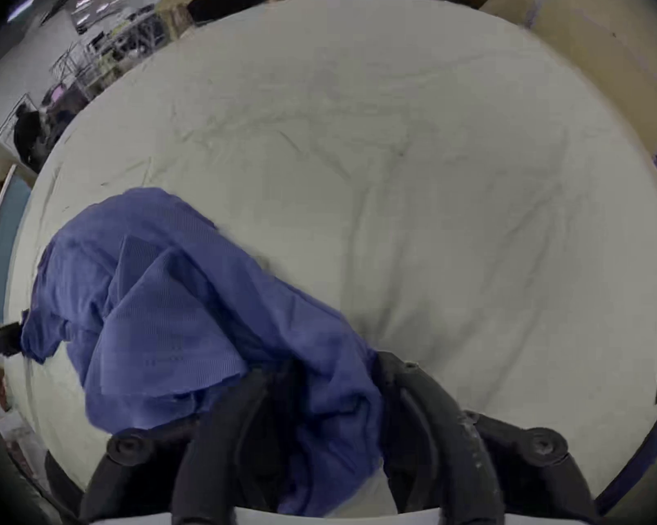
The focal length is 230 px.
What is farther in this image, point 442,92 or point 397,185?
point 442,92

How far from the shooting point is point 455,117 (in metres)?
0.136

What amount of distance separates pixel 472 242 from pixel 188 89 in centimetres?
34.3

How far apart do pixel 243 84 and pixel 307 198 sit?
174 millimetres

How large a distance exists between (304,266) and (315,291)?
14mm

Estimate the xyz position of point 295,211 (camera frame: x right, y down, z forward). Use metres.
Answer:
(-0.019, -0.028, 0.126)

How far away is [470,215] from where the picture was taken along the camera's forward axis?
4.43 inches

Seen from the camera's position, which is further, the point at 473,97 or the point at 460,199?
the point at 473,97

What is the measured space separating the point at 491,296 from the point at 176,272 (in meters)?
0.176

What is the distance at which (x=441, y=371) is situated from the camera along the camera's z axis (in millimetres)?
93

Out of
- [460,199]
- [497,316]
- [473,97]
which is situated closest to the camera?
[497,316]

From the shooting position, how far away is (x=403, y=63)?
0.165 metres

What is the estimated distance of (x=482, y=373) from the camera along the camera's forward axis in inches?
3.49

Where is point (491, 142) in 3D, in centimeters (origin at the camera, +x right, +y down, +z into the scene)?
(11.8, -8.7, 12.6)

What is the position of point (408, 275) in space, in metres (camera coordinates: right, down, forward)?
(0.039, 0.007, 0.108)

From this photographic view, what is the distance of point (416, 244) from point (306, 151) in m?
0.091

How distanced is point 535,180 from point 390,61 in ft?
0.578

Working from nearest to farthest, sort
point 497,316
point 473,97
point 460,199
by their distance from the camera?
point 497,316 < point 460,199 < point 473,97

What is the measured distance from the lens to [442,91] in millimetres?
146

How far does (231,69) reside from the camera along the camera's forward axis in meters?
0.202

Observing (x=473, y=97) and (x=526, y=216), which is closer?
(x=526, y=216)

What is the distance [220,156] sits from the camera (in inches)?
5.92

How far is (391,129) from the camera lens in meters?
0.137
